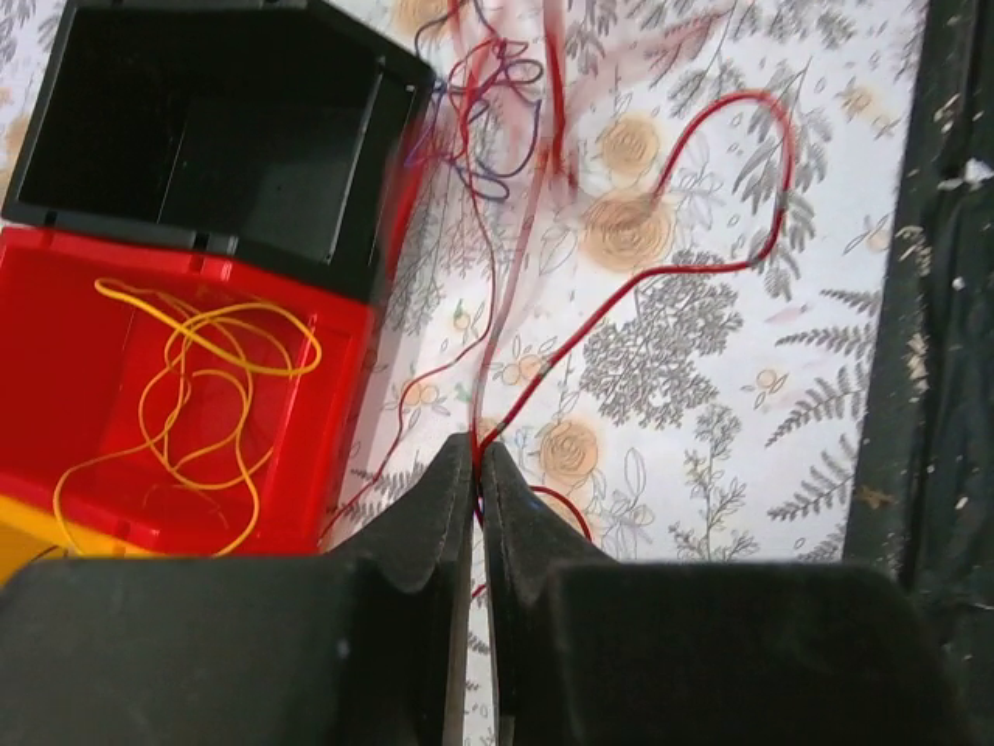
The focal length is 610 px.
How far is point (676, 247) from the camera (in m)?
0.274
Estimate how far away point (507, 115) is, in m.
0.308
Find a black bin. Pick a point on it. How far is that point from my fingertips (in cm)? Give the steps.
Where the fingertips would meet: at (479, 452), depth ~ 14.9 cm
Black bin: at (233, 128), depth ~ 35.3 cm
Ahead = object depth - fingertip depth = 35.3 - 14.9 = 20.4 cm
Right of the fingertips ~ -14.5 cm
Down from the fingertips ~ -16.4 cm
Straight-line distance = sqrt(ahead**2 + right**2 + down**2) = sqrt(20.4**2 + (-14.5)**2 + (-16.4)**2) = 29.9 cm
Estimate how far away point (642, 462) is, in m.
0.266
